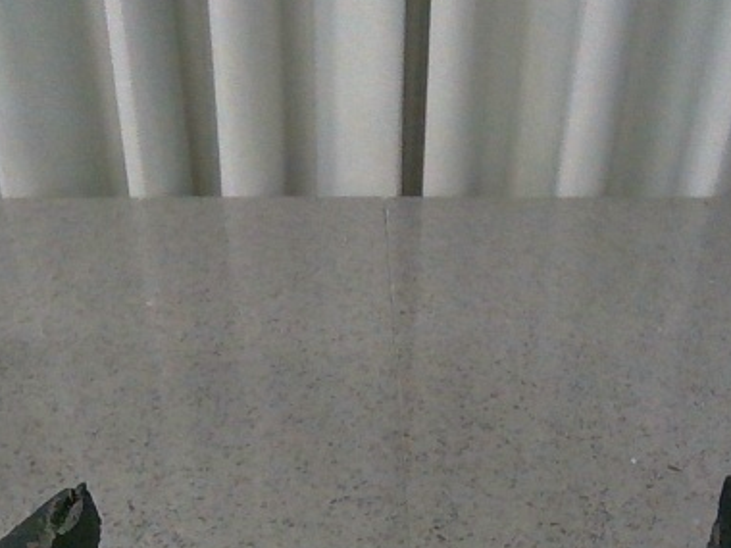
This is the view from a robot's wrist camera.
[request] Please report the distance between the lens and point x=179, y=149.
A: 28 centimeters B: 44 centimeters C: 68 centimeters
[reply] C
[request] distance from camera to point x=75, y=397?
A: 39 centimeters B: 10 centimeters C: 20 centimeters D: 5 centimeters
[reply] A
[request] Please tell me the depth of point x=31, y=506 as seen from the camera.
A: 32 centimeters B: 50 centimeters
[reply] A
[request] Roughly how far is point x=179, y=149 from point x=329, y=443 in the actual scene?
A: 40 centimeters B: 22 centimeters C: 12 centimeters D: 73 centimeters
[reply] A
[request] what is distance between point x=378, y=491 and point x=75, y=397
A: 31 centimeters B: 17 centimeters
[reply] B
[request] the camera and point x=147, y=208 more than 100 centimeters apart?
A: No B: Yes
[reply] A
